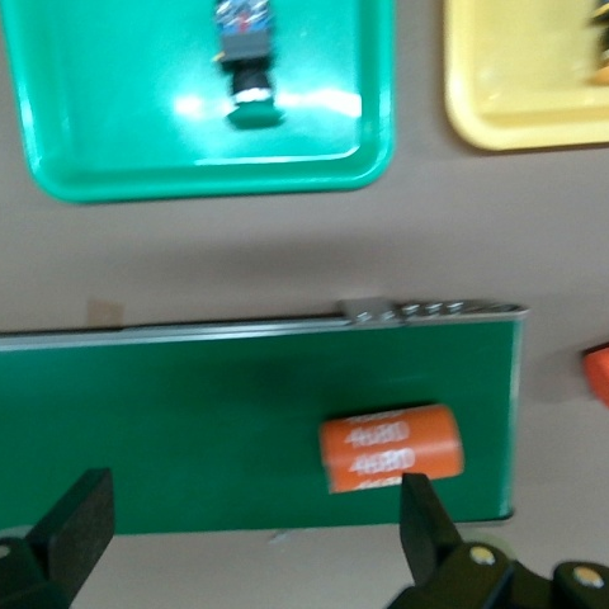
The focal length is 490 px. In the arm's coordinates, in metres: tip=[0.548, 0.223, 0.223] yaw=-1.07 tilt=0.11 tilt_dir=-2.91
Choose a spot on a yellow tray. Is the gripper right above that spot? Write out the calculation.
Yellow tray: pixel (520, 56)
Where the gripper would land: (282, 343)
Offset right in the picture ≈ 0.165 m
Offset up in the picture ≈ 0.185 m
Picture right, in the arm's axes = (cos(yaw), sin(yaw)) = (cos(-1.07), sin(-1.07)) = (0.480, -0.877)
Picture up, in the arm's axes = (-sin(yaw), cos(yaw)) = (0.877, 0.480)
Move = offset right · picture right + offset up · picture up = 0.165 · (0.480, -0.877) + 0.185 · (0.877, 0.480) = (0.241, -0.056) m
Target = tip + move = (0.548, 0.223) + (0.241, -0.056) = (0.789, 0.167) m
Distance to move = √(0.241² + (-0.056)²) = 0.247 m
Lined up (within 0.02 m)? 0.247 ≥ 0.02, so no
